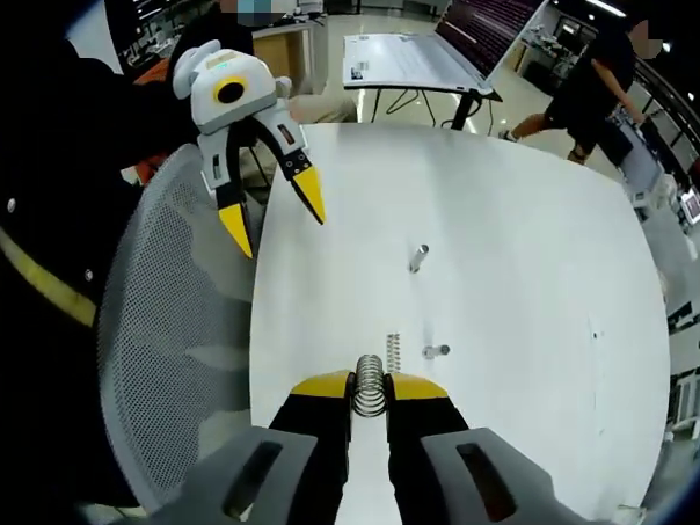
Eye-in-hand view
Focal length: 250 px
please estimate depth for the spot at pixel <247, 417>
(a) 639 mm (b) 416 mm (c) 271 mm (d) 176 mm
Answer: (c)
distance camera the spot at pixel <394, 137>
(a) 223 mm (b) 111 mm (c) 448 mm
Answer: (c)
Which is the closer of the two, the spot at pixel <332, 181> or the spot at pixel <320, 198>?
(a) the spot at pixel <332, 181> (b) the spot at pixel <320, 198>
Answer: (b)
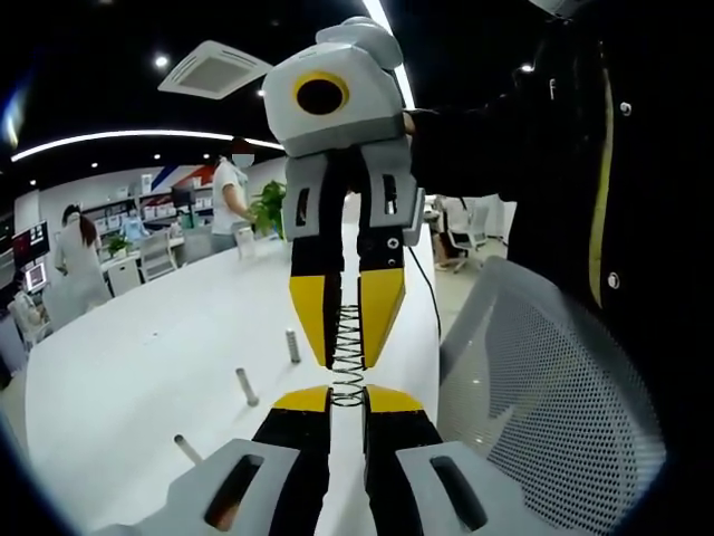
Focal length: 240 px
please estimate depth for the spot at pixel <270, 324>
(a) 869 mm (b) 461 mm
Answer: (b)
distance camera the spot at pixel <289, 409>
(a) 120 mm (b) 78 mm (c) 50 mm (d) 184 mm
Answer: (b)
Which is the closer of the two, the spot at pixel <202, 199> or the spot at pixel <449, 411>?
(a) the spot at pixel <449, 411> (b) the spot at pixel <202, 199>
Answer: (a)
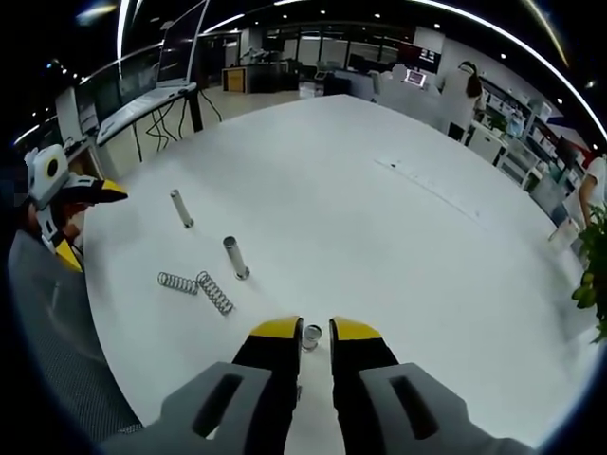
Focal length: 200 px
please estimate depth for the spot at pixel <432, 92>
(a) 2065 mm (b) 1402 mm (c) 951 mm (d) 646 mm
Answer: (a)
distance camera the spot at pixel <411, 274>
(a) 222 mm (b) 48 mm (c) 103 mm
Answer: (a)
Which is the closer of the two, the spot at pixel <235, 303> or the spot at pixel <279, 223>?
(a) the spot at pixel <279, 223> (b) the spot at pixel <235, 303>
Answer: (b)
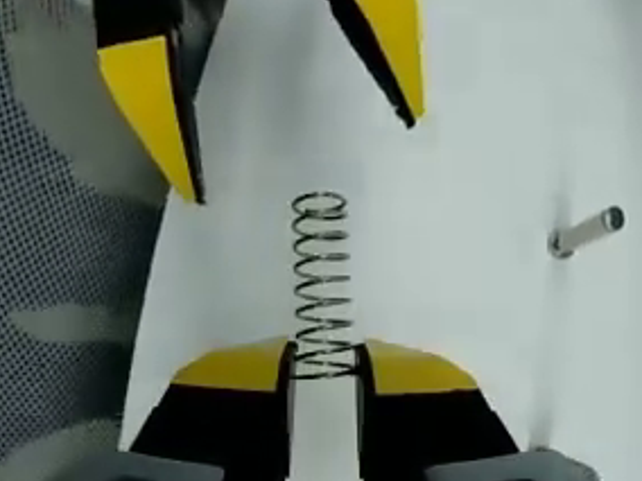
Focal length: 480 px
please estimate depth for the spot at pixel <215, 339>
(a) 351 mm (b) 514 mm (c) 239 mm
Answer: (c)
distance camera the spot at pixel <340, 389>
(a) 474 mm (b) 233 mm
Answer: (b)
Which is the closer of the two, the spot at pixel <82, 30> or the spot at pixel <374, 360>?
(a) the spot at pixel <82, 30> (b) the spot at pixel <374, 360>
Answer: (b)
